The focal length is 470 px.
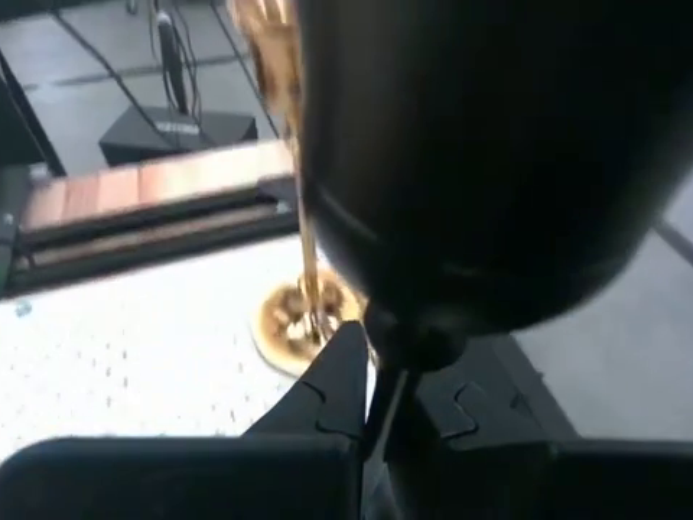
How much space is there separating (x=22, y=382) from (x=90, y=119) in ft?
7.360

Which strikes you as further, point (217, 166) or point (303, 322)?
point (217, 166)

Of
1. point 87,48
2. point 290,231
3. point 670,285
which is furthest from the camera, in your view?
point 87,48

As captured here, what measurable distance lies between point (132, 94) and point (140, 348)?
2342mm

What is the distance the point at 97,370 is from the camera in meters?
0.226

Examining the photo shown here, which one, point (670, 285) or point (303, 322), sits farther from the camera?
point (670, 285)

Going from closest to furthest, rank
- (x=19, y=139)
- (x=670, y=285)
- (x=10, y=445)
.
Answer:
(x=10, y=445) → (x=19, y=139) → (x=670, y=285)

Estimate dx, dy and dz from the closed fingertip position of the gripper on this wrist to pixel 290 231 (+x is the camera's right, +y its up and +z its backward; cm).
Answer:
(-6.4, 4.8, -37.9)

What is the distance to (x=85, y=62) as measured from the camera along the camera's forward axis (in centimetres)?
248.2

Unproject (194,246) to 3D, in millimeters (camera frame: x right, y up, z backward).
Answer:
(-157, 14, -477)

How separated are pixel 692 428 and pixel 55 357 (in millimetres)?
1515

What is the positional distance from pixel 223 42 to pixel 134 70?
51.9 centimetres

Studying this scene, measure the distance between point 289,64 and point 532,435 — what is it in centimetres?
11.5

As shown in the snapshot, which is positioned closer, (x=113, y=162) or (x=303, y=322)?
(x=303, y=322)

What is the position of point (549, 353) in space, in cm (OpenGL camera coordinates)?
(59.3, -27.4, -139.4)

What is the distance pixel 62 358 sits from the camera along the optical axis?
0.230m

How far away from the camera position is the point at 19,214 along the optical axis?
49.3 centimetres

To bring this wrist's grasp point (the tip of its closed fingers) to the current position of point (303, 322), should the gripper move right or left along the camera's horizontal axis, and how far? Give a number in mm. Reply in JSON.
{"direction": "left", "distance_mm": 27}

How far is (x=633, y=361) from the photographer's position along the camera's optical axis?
4.530 feet

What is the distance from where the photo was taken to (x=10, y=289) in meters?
0.432

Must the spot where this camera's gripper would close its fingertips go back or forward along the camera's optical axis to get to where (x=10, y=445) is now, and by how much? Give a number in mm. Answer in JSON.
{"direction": "forward", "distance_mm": 91}

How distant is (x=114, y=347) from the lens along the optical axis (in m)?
0.235

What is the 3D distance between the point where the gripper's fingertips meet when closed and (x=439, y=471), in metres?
0.051

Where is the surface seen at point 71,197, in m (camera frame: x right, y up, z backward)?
(-0.328, 0.075, -0.542)

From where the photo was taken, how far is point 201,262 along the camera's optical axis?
466 mm

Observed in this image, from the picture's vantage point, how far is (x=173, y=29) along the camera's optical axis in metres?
1.117

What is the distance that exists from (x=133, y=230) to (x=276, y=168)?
0.183 m
